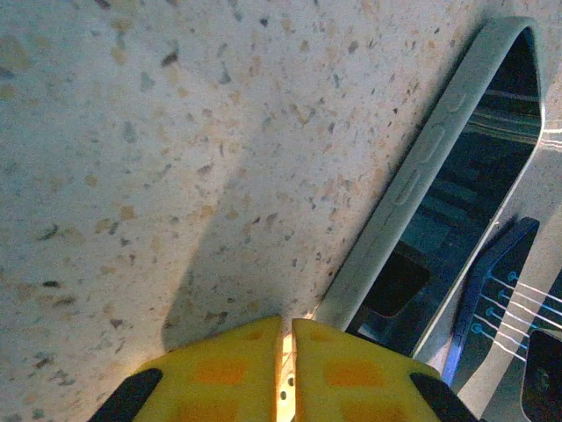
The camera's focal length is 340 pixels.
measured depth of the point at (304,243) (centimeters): 9
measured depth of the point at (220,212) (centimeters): 7
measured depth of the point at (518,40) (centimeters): 10
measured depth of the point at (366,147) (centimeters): 9
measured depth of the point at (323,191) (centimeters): 8
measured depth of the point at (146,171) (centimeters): 5
